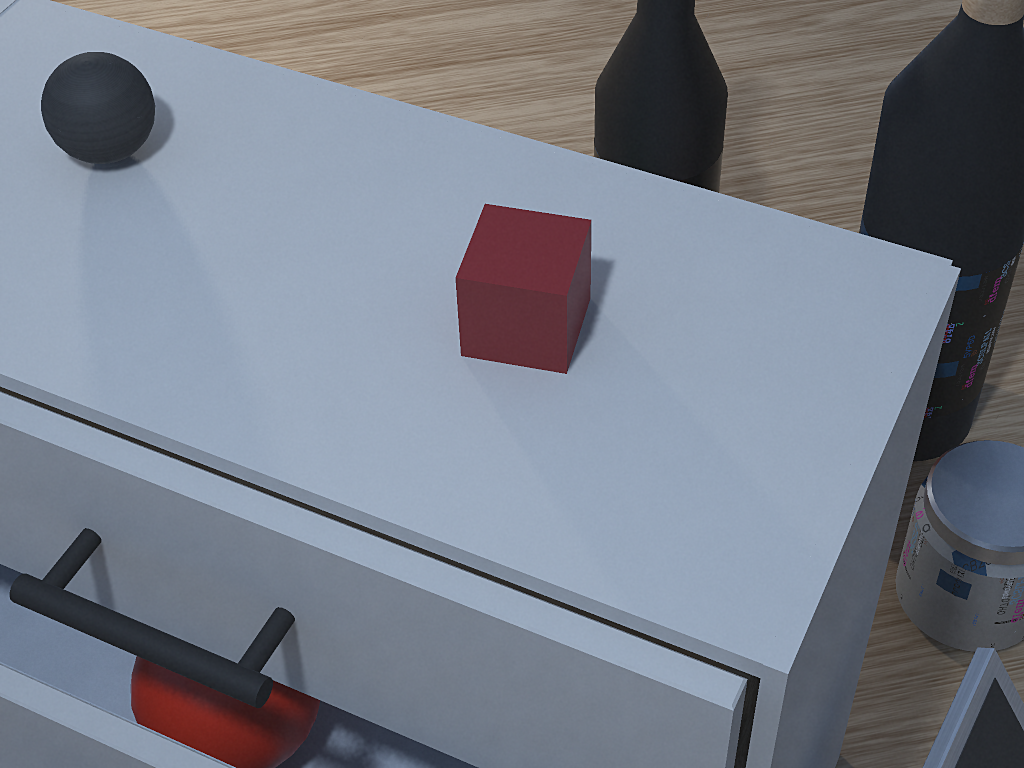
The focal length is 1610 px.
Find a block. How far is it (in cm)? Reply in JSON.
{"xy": [524, 288], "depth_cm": 52.9}
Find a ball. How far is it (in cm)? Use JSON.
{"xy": [98, 107], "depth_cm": 60.4}
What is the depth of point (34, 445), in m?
0.56
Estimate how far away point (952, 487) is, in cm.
84.2
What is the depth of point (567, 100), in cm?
122.0
